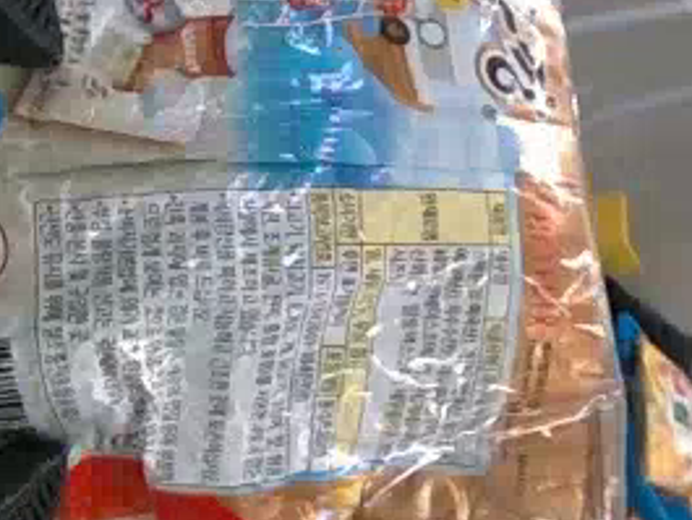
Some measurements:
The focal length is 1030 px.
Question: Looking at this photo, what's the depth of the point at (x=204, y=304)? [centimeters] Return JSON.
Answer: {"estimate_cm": 15.2}

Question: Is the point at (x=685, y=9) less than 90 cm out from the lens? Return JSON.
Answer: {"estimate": false}

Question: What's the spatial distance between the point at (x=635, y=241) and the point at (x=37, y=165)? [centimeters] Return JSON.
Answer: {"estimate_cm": 156.0}

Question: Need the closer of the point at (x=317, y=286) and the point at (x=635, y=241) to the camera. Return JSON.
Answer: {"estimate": "point at (x=317, y=286)"}

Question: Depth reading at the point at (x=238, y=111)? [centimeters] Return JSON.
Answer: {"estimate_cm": 15.2}

